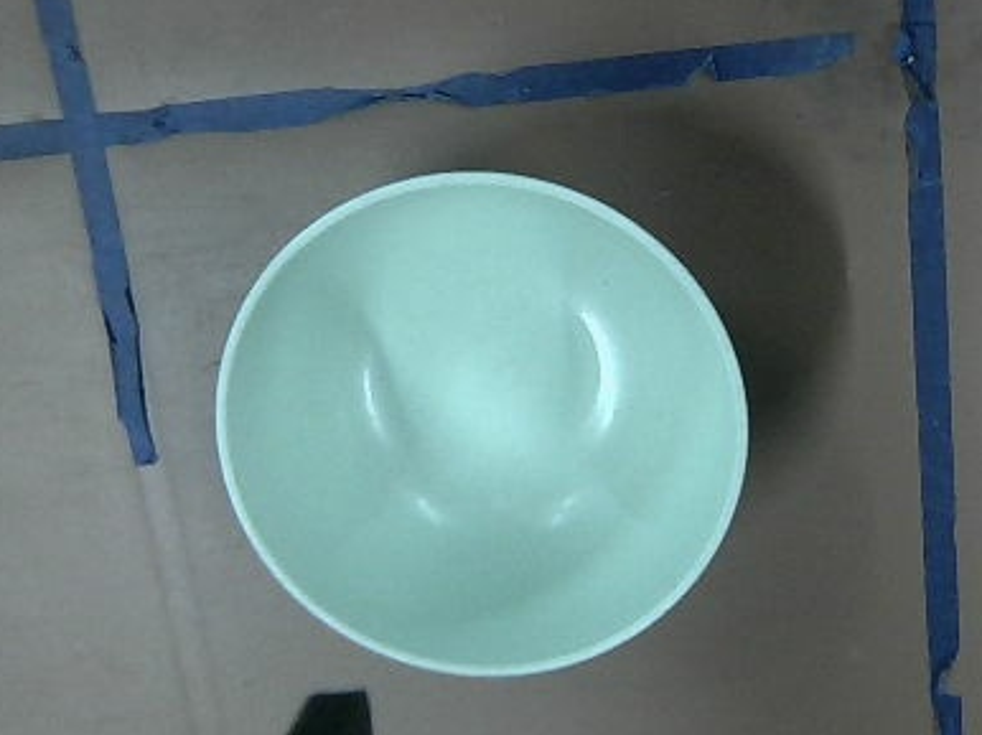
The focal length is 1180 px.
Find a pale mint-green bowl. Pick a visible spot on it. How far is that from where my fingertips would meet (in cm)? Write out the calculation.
Where the fingertips would meet: at (728, 723), depth ~ 16.0 cm
Pale mint-green bowl: at (484, 398), depth ~ 35.3 cm
Ahead = object depth - fingertip depth = 35.3 - 16.0 = 19.3 cm
Right of the fingertips ~ -6.0 cm
Down from the fingertips ~ -2.5 cm
Straight-line distance = sqrt(ahead**2 + right**2 + down**2) = sqrt(19.3**2 + (-6.0)**2 + (-2.5)**2) = 20.4 cm
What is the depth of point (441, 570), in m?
0.342
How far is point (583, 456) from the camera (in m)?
0.353
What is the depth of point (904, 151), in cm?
33.4
